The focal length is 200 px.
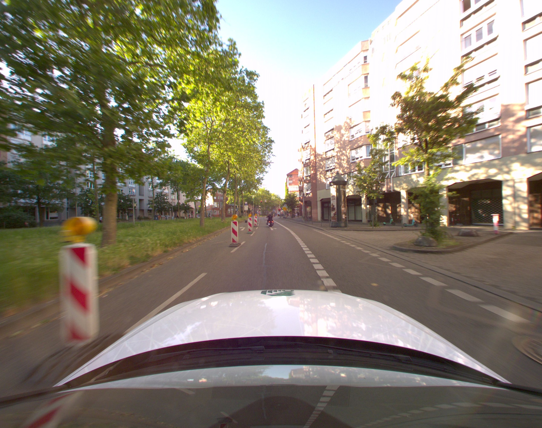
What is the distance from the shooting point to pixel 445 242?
27.2 ft

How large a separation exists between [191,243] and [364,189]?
14595 millimetres

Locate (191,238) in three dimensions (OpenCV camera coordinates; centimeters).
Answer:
(-420, 128, 1015)

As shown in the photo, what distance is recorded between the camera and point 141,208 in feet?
201

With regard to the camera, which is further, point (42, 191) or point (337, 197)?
point (42, 191)

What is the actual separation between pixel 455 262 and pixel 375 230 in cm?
979

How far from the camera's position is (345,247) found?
893 cm

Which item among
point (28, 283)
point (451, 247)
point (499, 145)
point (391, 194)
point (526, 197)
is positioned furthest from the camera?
point (391, 194)

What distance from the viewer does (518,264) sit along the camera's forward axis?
5.46 metres

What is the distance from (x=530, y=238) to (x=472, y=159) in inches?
304

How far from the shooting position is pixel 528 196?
1259cm

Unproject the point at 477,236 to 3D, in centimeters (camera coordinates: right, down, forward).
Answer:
(993, 115, 992)

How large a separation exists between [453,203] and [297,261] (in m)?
18.9

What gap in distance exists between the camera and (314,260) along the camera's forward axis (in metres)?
6.53

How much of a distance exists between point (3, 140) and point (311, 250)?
351 inches

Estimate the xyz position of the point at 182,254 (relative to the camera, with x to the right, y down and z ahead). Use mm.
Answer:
(-3546, 1586, 7755)

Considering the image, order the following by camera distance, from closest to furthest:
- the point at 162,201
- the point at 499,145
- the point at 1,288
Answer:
the point at 1,288 < the point at 499,145 < the point at 162,201

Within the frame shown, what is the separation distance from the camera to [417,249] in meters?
7.49

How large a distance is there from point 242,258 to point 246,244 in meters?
2.95

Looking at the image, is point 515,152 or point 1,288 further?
point 515,152

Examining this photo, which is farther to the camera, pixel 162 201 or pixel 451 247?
pixel 162 201

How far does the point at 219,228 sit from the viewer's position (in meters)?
18.1

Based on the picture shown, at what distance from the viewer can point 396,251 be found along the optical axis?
7.78m
